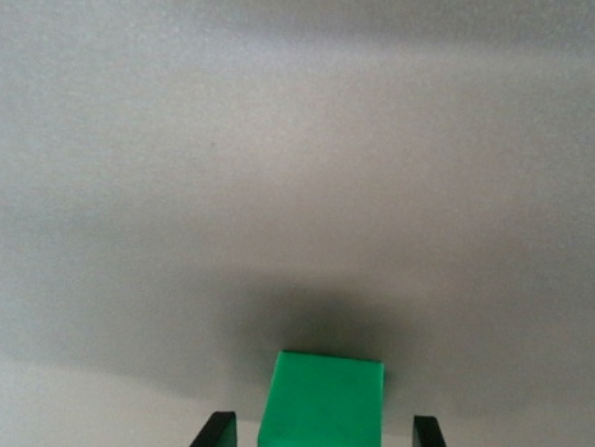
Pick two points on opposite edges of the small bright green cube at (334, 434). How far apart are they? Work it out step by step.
Physical size ≈ 3.4 cm
Endpoints: (260, 427), (380, 439)
Apparent size = √((380 − 260)² + (439 − 427)²) = 121 px
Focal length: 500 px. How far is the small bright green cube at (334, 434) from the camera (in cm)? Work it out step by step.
Distance from the camera = focal length × physical size / apparent size = 500 × 3.4 / 121 = 14.0 cm
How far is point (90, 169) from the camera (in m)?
0.128
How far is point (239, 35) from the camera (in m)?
0.105
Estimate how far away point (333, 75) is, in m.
0.108
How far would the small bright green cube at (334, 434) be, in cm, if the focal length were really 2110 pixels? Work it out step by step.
Distance from the camera = focal length × physical size / apparent size = 2110 × 3.4 / 121 = 59.3 cm
